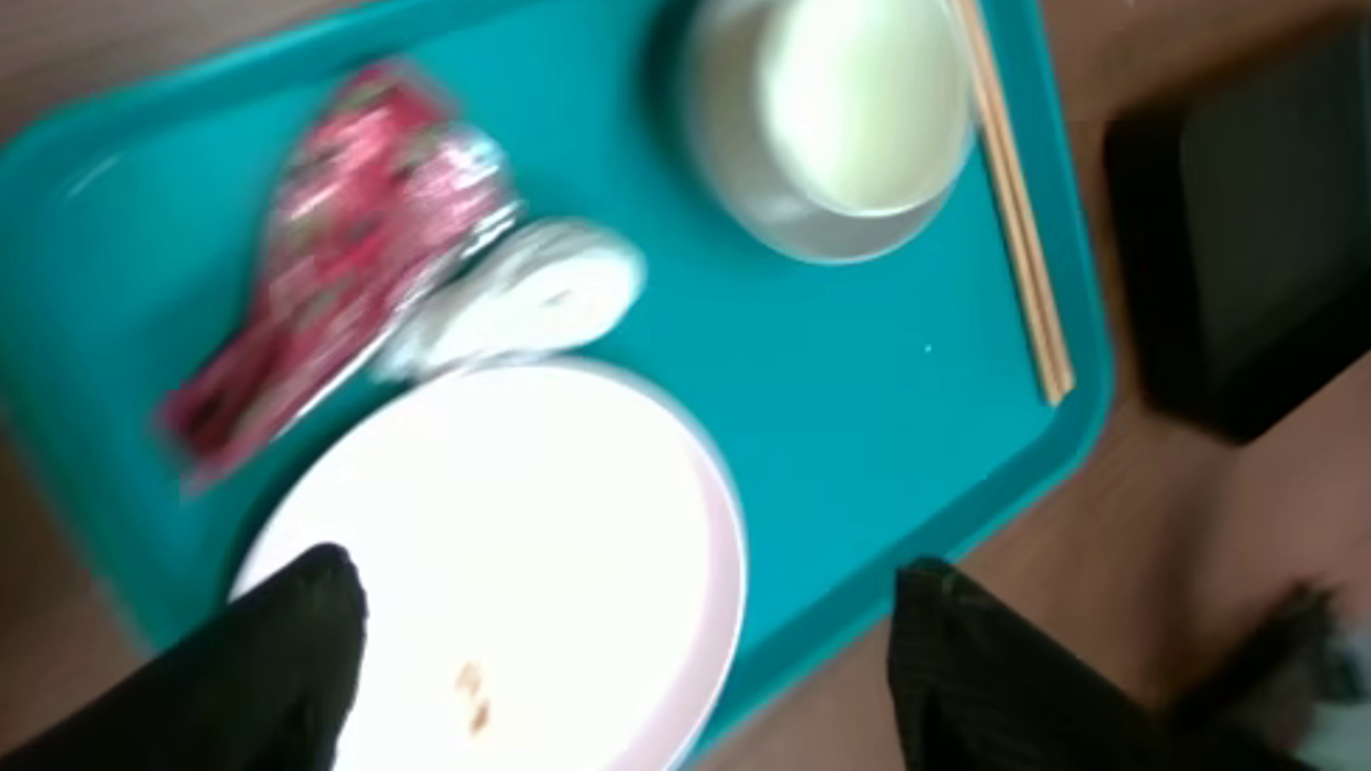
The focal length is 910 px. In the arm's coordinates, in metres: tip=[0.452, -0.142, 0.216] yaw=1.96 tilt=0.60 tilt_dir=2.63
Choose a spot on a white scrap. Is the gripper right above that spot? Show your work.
White scrap: at (531, 295)
Going straight down, the gripper lands at: (312, 323)
Gap right in the image ≈ 0.063 m
Gap up in the image ≈ 0.007 m
Image right, in the arm's axes = (cos(yaw), sin(yaw)) = (cos(1.96), sin(1.96)) = (-0.379, 0.925)
Image up, in the arm's axes = (-sin(yaw), cos(yaw)) = (-0.925, -0.379)
Move = gap right × image right + gap up × image up = 0.063 × (-0.379, 0.925) + 0.007 × (-0.925, -0.379) = (-0.030, 0.056) m
Target = tip + move = (0.452, -0.142) + (-0.030, 0.056) = (0.422, -0.086) m
Distance to move = √((-0.030)² + 0.056²) = 0.064 m
Lined up (within 0.02 m)? 0.064 ≥ 0.02, so no
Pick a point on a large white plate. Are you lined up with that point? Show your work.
Large white plate: at (517, 548)
Going straight down, the gripper lands at: (312, 323)
Gap right in the image ≈ 0.069 m
Gap up in the image ≈ -0.087 m
Image right, in the arm's axes = (cos(yaw), sin(yaw)) = (cos(1.96), sin(1.96)) = (-0.379, 0.925)
Image up, in the arm's axes = (-sin(yaw), cos(yaw)) = (-0.925, -0.379)
Move = gap right × image right + gap up × image up = 0.069 × (-0.379, 0.925) + (-0.087) × (-0.925, -0.379) = (0.054, 0.097) m
Target = tip + move = (0.452, -0.142) + (0.054, 0.097) = (0.506, -0.045) m
Distance to move = √(0.054² + 0.097²) = 0.111 m
Lined up (within 0.02 m)? 0.111 ≥ 0.02, so no
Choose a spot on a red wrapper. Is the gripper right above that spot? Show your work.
Red wrapper: at (337, 253)
Going straight down, the gripper lands at: (312, 323)
Gap right in the image ≈ 0.008 m
Gap up in the image ≈ 0.020 m
Image right, in the arm's axes = (cos(yaw), sin(yaw)) = (cos(1.96), sin(1.96)) = (-0.379, 0.925)
Image up, in the arm's axes = (-sin(yaw), cos(yaw)) = (-0.925, -0.379)
Move = gap right × image right + gap up × image up = 0.008 × (-0.379, 0.925) + 0.020 × (-0.925, -0.379) = (-0.022, 0.000) m
Target = tip + move = (0.452, -0.142) + (-0.022, 0.000) = (0.430, -0.142) m
Distance to move = √((-0.022)² + 0.000²) = 0.022 m
Lined up (within 0.02 m)? 0.022 ≥ 0.02, so no
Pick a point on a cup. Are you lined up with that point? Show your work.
Cup: at (870, 79)
Going straight down, the gripper lands at: (312, 323)
Gap right in the image ≈ 0.151 m
Gap up in the image ≈ 0.073 m
Image right, in the arm's axes = (cos(yaw), sin(yaw)) = (cos(1.96), sin(1.96)) = (-0.379, 0.925)
Image up, in the arm's axes = (-sin(yaw), cos(yaw)) = (-0.925, -0.379)
Move = gap right × image right + gap up × image up = 0.151 × (-0.379, 0.925) + 0.073 × (-0.925, -0.379) = (-0.125, 0.112) m
Target = tip + move = (0.452, -0.142) + (-0.125, 0.112) = (0.327, -0.030) m
Distance to move = √((-0.125)² + 0.112²) = 0.168 m
Lined up (within 0.02 m)? 0.168 ≥ 0.02, so no
